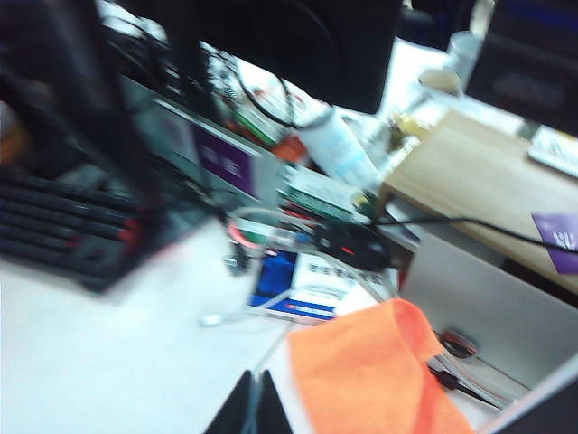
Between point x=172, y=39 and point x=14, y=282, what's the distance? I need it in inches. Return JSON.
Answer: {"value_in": 15.7}
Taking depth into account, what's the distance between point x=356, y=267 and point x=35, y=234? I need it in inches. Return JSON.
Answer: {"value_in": 17.6}
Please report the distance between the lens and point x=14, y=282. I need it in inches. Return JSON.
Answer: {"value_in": 22.7}
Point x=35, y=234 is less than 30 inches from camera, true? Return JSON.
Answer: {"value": true}
